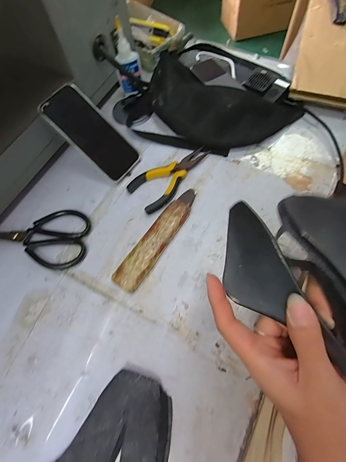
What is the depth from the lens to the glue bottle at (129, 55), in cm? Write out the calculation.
Edges: (118, 15), (133, 94)
Real size parallel to the image plane ≈ 15.1 cm
Apparent size = √((133 - 118)² + (94 - 15)²) = 80 px
Focal length ≈ 250 px
Depth = focal length · real size / apparent size = 250 · 15.1 / 80 = 47.2 cm
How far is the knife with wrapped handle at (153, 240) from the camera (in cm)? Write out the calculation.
Edges: (195, 191), (120, 287)
Real size parallel to the image plane ≈ 18.9 cm
Apparent size = √((195 - 120)² + (287 - 191)²) = 122 px
Depth = focal length · real size / apparent size = 250 · 18.9 / 122 = 38.7 cm
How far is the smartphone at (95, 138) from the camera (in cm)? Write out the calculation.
Edges: (52, 94), (129, 172)
Real size parallel to the image plane ≈ 18.5 cm
Apparent size = √((129 - 52)² + (172 - 94)²) = 110 px
Depth = focal length · real size / apparent size = 250 · 18.5 / 110 = 42.0 cm
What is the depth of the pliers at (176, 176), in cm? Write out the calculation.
Edges: (127, 190), (209, 152)
Real size parallel to the image plane ≈ 15.5 cm
Apparent size = √((209 - 127)² + (190 - 152)²) = 90 px
Depth = focal length · real size / apparent size = 250 · 15.5 / 90 = 43.1 cm
